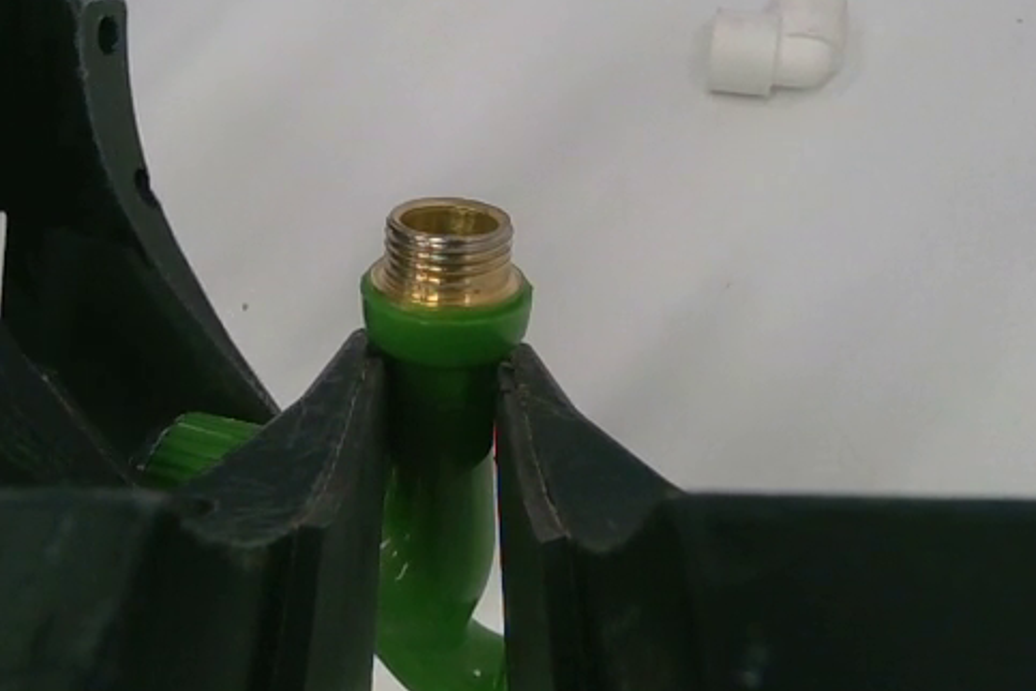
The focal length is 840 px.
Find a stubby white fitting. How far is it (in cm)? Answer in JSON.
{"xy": [786, 46], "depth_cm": 36.7}
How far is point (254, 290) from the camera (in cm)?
41.8
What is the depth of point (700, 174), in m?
0.387
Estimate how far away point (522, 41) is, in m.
0.436
